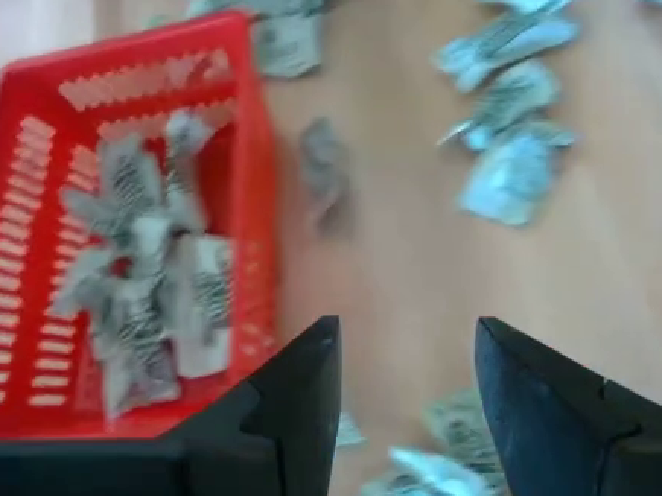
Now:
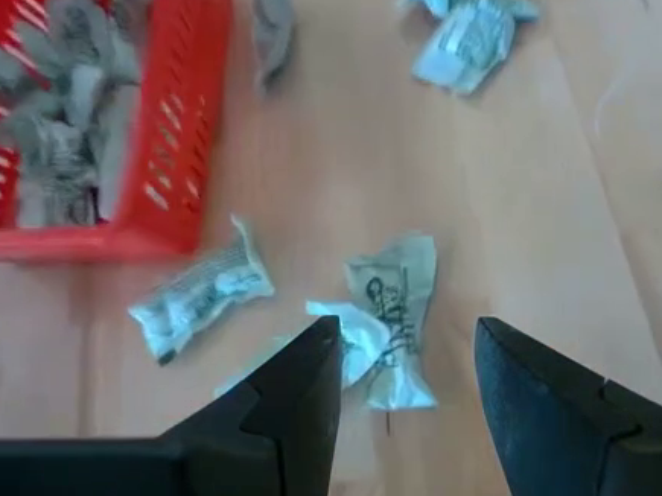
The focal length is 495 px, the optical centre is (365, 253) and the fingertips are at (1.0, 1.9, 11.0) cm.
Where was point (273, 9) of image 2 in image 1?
[321, 152]
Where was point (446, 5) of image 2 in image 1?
[485, 140]
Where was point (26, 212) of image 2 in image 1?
[110, 373]
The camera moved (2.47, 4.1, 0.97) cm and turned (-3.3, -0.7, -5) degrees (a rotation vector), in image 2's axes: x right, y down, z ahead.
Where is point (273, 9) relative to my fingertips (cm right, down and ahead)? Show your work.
Match in image 1: (321, 152)
Lens distortion: small
Corrected for the turn = (321, 152) rotated by (3.3, 0.7, 5) degrees = (337, 119)
Shift in y = 119 - 9 = 110 px
Pixels from centre = 119 - 253 = -134 px
Depth = (focal length * move down - pixels from centre * move ahead) / shift = (495 * 4.1 - (-134) * 0.97) / 110 = (2029.5 - (-129.98)) / 110 = 2159.48 / 110 = 19.6 cm
Right of the camera = (x - centre x) * depth / focal length = (273 - 365) * 19.6 / 495 = -3.6 cm
Down from the camera = (y - centre y) * depth / focal length = (9 - 253) * 19.6 / 495 = -9.7 cm
From the fingertips = (right, down, depth) - fingertips = (-3.6, -9.7, 19.6) - (1.0, 1.9, 11.0) = (-4.6, -11.6, 8.6) cm
If I closed now, would that point be between the fingertips? no
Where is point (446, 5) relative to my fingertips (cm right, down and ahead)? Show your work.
Match in image 1: (485, 140)
Lens distortion: small
Corrected for the turn = (485, 140) rotated by (3.3, 0.7, 5) degrees = (504, 121)
Shift in y = 121 - 5 = 116 px
Pixels from centre = 121 - 253 = -132 px
Depth = (focal length * move down - pixels from centre * move ahead) / shift = (495 * 4.1 - (-132) * 0.97) / 116 = (2029.5 - (-128.04)) / 116 = 2157.54 / 116 = 18.6 cm
Right of the camera = (x - centre x) * depth / focal length = (446 - 365) * 18.6 / 495 = 3.0 cm
Down from the camera = (y - centre y) * depth / focal length = (5 - 253) * 18.6 / 495 = -9.3 cm
From the fingertips = (right, down, depth) - fingertips = (3.0, -9.3, 18.6) - (1.0, 1.9, 11.0) = (2.0, -11.2, 7.6) cm
If I closed now, would that point be between the fingertips? no
